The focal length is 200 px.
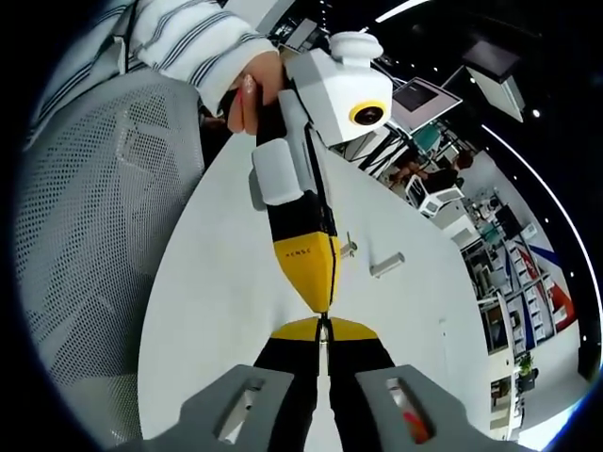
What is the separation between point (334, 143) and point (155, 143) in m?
0.191

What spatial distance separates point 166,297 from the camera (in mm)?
148

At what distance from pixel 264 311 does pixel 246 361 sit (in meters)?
0.061

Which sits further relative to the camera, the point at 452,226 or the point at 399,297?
the point at 452,226

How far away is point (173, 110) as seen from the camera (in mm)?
154

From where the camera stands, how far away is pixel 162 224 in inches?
7.67

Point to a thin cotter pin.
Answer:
(322,342)

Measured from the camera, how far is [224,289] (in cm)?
19.1

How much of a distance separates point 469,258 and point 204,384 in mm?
5418

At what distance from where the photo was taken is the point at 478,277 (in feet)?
10.931

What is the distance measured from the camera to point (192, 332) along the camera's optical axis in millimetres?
146

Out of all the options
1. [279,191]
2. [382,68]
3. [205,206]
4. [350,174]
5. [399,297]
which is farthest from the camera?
[382,68]

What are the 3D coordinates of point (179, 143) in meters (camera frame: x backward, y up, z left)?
(-0.189, 0.108, 0.167)

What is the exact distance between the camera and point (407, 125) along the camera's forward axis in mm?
551

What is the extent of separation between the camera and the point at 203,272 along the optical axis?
186mm

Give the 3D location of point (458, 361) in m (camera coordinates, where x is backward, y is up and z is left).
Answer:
(-0.363, -0.371, -0.410)

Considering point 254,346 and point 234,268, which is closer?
point 254,346

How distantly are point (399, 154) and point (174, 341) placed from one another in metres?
2.370
